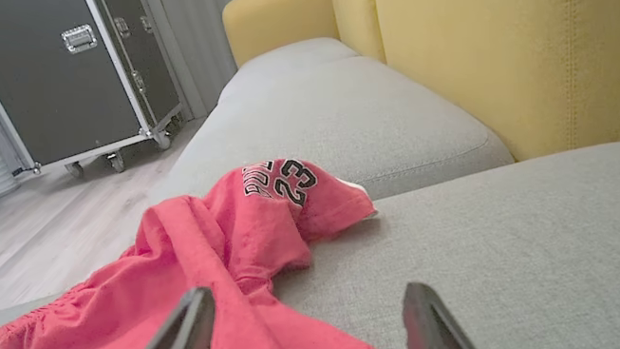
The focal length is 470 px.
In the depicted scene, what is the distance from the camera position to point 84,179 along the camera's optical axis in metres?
2.756

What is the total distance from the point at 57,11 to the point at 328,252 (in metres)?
2.538

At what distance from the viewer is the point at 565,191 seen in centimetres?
36.4

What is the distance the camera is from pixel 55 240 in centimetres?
186.9

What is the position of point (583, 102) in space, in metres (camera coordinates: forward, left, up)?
(0.558, -0.312, 0.081)

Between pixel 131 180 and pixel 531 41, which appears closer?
pixel 531 41

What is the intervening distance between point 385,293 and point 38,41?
266.7cm

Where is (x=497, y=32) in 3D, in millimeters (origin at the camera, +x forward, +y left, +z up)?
(670, -249, 185)

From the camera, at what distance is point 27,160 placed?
2.599 m

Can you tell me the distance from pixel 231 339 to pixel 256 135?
26.58 inches

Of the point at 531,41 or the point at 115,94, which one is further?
the point at 115,94

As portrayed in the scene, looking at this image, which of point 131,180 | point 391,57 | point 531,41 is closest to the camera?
point 531,41

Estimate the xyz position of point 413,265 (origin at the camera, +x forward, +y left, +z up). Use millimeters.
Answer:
(307, -69, -60)

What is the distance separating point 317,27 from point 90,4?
44.85 inches

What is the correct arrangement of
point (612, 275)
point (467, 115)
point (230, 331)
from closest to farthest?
1. point (230, 331)
2. point (612, 275)
3. point (467, 115)

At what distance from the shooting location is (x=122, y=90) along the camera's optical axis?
8.314ft

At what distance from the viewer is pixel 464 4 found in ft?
2.551

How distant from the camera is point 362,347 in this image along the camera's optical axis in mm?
217

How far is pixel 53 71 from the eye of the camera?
2484mm

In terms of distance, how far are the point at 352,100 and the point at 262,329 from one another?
78.2 cm

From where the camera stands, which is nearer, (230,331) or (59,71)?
(230,331)

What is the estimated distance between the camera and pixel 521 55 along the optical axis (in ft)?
2.026

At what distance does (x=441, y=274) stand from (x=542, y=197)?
0.129 metres
